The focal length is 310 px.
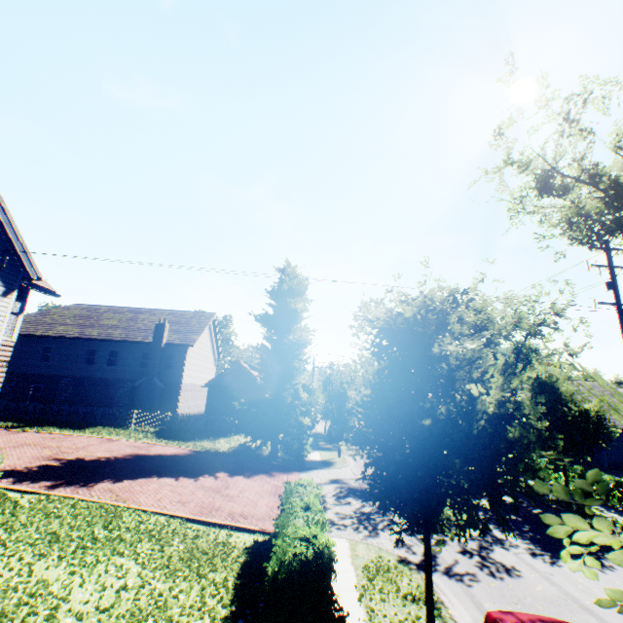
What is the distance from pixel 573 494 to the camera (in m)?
0.87

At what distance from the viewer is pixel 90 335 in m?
28.9

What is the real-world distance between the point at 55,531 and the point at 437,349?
10831 millimetres

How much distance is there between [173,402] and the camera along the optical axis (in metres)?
27.5

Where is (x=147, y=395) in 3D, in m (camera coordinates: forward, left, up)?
(27.05, 14.24, -7.31)

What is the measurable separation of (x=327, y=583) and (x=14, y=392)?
3474 cm

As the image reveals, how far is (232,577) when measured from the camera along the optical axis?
25.2 ft

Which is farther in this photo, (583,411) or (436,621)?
(583,411)

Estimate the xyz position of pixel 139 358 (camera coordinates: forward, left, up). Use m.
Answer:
(28.41, 15.67, -4.31)

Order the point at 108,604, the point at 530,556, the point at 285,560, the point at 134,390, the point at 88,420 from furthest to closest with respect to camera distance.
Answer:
the point at 134,390 > the point at 88,420 > the point at 530,556 > the point at 108,604 > the point at 285,560

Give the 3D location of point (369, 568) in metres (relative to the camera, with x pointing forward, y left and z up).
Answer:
(8.69, -1.62, -7.15)

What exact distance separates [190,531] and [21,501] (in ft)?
16.2

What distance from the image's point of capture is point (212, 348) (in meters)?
36.4

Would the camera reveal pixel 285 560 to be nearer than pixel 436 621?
Yes

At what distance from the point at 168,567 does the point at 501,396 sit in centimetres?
867

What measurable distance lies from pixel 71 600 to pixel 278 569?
429cm

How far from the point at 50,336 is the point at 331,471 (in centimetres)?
2753

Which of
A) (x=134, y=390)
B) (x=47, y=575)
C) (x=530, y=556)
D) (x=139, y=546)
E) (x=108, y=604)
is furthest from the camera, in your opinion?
(x=134, y=390)

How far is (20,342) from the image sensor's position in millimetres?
28453

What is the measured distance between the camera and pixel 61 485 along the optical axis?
37.0 feet

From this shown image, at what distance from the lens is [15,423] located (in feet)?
69.4

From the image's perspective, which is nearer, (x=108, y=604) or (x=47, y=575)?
(x=108, y=604)

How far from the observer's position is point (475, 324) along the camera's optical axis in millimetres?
27047
